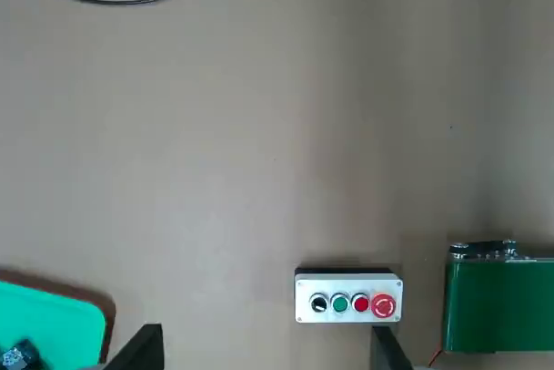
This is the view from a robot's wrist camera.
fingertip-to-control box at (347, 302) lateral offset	right by 3.8 inches
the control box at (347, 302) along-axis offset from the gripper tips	15.1 inches
